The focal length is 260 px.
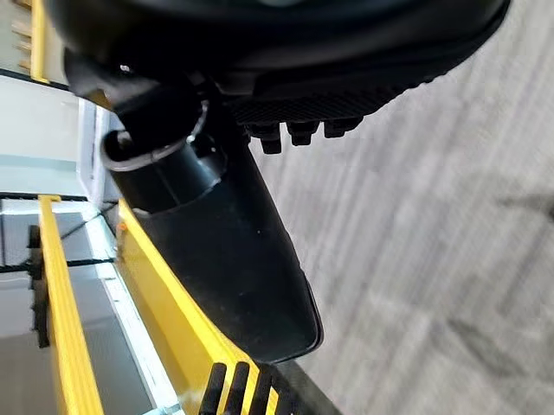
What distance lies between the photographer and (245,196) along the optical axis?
6.2 centimetres

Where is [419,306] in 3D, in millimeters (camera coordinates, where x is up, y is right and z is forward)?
(-210, 328, 602)

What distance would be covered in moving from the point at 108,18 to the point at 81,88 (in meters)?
0.02

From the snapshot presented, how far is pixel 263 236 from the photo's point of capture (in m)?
0.07

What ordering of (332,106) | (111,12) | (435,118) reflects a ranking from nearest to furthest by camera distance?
1. (111,12)
2. (332,106)
3. (435,118)

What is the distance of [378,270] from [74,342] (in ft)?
2.96

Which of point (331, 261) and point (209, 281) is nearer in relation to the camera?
point (209, 281)

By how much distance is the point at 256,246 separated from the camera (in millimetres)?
66

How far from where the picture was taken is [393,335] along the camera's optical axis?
25.34 inches

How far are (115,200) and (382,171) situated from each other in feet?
3.50

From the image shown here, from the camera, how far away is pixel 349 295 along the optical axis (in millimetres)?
730

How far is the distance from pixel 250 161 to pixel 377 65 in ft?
0.11

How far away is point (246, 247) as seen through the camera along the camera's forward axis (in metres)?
0.07

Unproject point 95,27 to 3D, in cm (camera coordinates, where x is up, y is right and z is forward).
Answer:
(2.9, -2.8, 4.0)

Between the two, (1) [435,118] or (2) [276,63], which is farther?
(1) [435,118]

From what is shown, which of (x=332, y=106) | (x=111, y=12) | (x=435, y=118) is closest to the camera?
(x=111, y=12)

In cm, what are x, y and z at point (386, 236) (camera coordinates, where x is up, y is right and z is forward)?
(-5.3, 27.7, 65.8)

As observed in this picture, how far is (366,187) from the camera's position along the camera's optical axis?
2.304 ft

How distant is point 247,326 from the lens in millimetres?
76

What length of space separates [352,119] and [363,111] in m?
0.02

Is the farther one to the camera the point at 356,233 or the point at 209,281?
the point at 356,233

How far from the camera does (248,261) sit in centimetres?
6.7

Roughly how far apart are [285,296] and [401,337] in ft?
2.26
